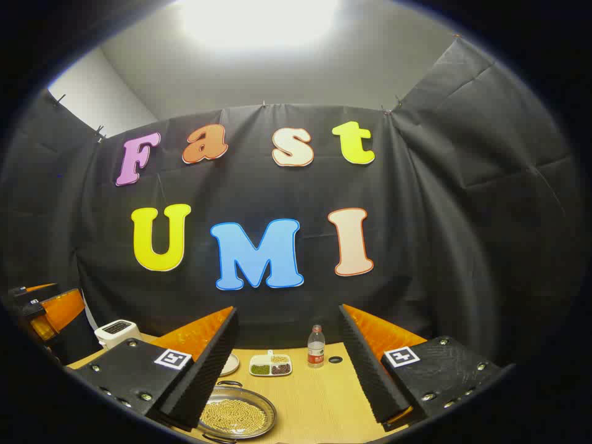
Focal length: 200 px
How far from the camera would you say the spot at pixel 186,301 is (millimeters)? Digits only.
671
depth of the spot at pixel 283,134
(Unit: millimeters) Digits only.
839
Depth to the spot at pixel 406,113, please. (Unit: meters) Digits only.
0.766
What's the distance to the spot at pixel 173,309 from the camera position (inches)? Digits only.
25.8
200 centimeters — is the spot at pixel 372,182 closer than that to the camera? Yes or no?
Yes
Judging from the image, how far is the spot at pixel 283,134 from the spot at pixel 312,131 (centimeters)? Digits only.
14.3
